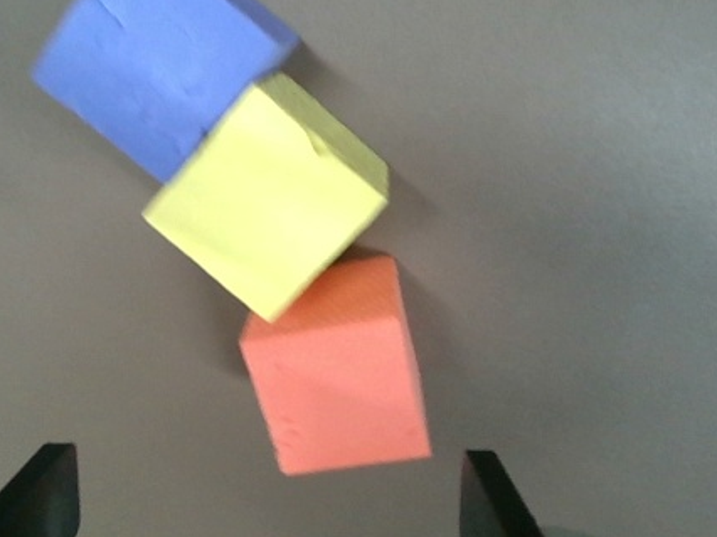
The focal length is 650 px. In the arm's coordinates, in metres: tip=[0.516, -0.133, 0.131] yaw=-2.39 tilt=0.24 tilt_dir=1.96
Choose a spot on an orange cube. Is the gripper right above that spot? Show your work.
Orange cube: pixel (335, 369)
Going straight down, the gripper lands at: (302, 339)
Gap right in the image ≈ 0.012 m
Gap up in the image ≈ -0.013 m
Image right, in the arm's axes = (cos(yaw), sin(yaw)) = (cos(-2.39), sin(-2.39)) = (-0.731, -0.683)
Image up, in the arm's axes = (-sin(yaw), cos(yaw)) = (0.683, -0.731)
Move = gap right * image right + gap up * image up = 0.012 * (-0.731, -0.683) + (-0.013) * (0.683, -0.731) = (-0.018, 0.001) m
New position = tip + move = (0.516, -0.133) + (-0.018, 0.001) = (0.498, -0.132) m
Length of the move = sqrt((-0.018)^2 + 0.001^2) = 0.018 m
Lined up (within 0.02 m)? 0.018 < 0.02, so yes
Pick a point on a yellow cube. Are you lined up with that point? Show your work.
Yellow cube: pixel (268, 194)
Going straight down, the gripper lands at: (302, 339)
Gap right in the image ≈ -0.010 m
Gap up in the image ≈ 0.055 m
Image right, in the arm's axes = (cos(yaw), sin(yaw)) = (cos(-2.39), sin(-2.39)) = (-0.731, -0.683)
Image up, in the arm's axes = (-sin(yaw), cos(yaw)) = (0.683, -0.731)
Move = gap right * image right + gap up * image up = -0.010 * (-0.731, -0.683) + 0.055 * (0.683, -0.731) = (0.045, -0.033) m
New position = tip + move = (0.516, -0.133) + (0.045, -0.033) = (0.561, -0.166) m
Length of the move = sqrt(0.045^2 + (-0.033)^2) = 0.056 m
Lined up (within 0.02 m)? 0.056 >= 0.02, so no
